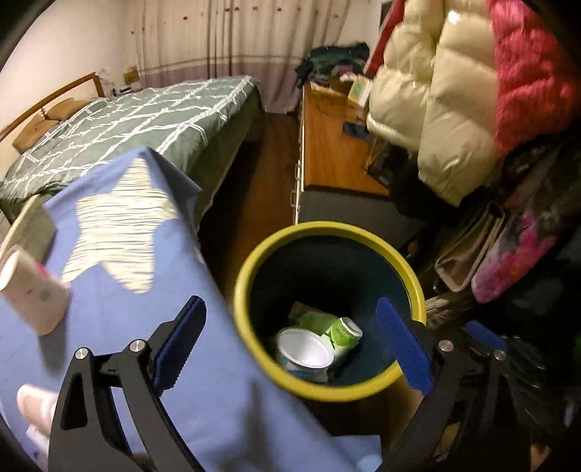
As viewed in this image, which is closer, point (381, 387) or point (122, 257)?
point (381, 387)

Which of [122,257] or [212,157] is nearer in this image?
[122,257]

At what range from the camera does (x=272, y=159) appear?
1808 millimetres

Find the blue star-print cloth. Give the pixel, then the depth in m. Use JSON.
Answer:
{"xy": [127, 327], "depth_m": 0.151}

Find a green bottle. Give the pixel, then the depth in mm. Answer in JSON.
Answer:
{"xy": [343, 329], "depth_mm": 335}

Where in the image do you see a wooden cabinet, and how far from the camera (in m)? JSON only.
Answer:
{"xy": [326, 153], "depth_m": 0.717}

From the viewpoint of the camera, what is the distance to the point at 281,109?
248.0cm

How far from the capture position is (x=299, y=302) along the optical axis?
1.311 feet

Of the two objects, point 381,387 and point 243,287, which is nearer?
point 381,387

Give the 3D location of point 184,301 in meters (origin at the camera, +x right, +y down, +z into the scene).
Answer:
(-0.091, 0.055, 0.177)

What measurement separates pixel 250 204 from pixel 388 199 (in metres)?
1.00

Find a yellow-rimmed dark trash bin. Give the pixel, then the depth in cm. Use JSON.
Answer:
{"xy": [326, 227], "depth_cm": 31.2}

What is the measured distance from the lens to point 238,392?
0.13m

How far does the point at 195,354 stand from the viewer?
0.15 meters

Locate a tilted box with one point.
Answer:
[25, 225]

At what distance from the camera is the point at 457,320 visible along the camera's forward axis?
32.8 cm

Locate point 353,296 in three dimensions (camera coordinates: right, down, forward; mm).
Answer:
(116, 102, 374)

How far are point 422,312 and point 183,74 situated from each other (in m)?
3.26

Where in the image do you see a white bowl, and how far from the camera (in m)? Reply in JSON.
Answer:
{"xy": [305, 352], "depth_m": 0.321}

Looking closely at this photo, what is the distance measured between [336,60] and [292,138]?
925 mm

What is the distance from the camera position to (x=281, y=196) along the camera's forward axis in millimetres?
1507

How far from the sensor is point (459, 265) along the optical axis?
0.30 metres

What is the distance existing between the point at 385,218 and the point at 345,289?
0.36m
